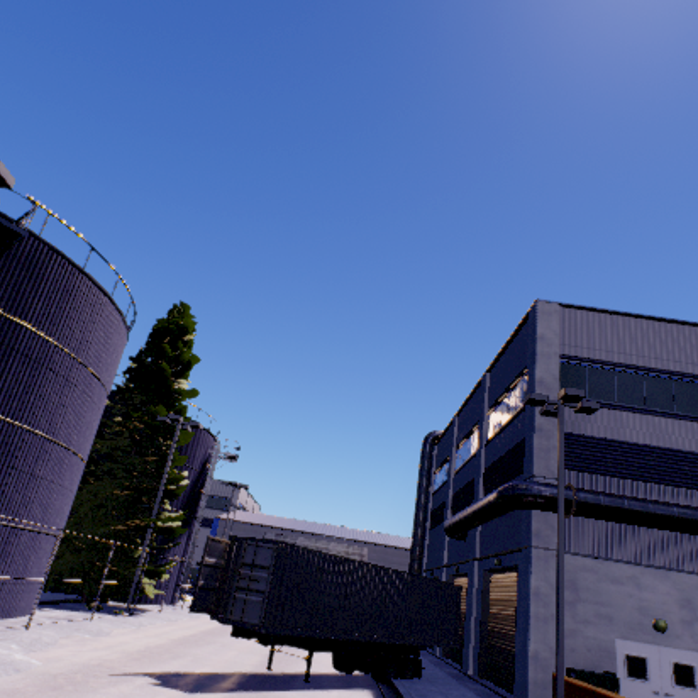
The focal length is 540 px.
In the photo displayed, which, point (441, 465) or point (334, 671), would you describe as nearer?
point (334, 671)

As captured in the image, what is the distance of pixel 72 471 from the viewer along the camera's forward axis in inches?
838

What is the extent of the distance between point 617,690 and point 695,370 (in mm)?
12730

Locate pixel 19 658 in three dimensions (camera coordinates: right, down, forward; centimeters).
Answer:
(-788, 745, 1253)

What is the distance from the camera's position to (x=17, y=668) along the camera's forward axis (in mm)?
11594

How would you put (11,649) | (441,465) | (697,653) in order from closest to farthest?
1. (11,649)
2. (697,653)
3. (441,465)

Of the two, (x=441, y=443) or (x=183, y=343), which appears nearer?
(x=183, y=343)

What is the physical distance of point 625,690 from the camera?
56.7 feet

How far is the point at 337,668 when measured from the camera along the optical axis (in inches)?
740

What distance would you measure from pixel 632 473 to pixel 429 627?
9.66m

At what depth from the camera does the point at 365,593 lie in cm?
1771

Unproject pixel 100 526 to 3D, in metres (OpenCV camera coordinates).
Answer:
(-12.87, 9.30, 27.55)

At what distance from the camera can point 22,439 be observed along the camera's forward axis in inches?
709

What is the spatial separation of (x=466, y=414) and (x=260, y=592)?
884 inches

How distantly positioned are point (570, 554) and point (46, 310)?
20339 millimetres

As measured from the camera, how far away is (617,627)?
59.0 feet

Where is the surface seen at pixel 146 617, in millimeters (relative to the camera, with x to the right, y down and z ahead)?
(-10137, 13565, 26396)

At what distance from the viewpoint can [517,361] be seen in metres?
25.1

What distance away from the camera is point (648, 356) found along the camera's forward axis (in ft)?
73.1

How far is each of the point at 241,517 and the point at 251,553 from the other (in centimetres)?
5520

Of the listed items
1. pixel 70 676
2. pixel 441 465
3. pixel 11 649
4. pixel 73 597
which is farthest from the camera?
pixel 441 465

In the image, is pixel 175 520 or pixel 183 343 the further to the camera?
pixel 183 343

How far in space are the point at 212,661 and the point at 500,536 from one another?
12726 millimetres
